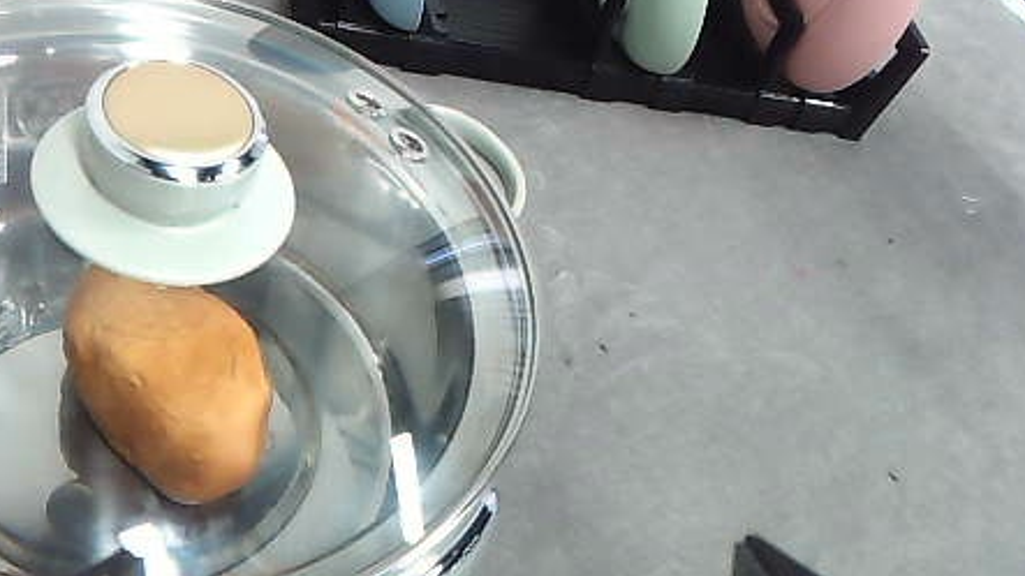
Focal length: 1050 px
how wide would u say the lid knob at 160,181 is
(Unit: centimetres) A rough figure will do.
That'd be about 6 cm.

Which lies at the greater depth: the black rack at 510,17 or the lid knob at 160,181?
Looks like the black rack.

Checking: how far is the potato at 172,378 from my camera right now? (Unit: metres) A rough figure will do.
The camera is 0.34 m from the potato at 172,378.

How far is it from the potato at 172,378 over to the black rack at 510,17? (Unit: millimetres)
Somewhere around 436 mm.

